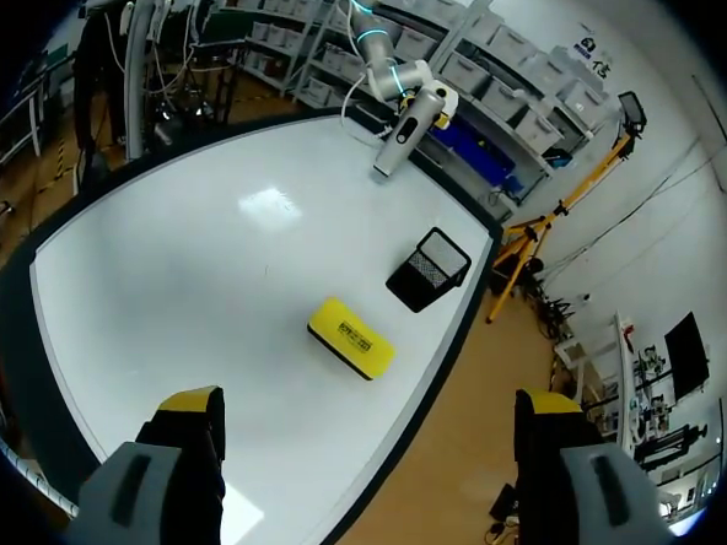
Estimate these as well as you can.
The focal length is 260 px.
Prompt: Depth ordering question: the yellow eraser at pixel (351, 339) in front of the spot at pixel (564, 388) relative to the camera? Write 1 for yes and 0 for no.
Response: 1

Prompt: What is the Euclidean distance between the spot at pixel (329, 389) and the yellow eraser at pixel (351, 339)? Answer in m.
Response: 0.067 m.

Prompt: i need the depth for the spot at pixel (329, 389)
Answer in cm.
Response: 28.2 cm.

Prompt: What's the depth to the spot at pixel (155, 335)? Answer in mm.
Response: 222 mm.

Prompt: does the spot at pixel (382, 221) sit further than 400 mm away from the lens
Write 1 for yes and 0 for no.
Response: 1

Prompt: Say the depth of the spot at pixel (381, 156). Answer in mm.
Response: 463 mm.

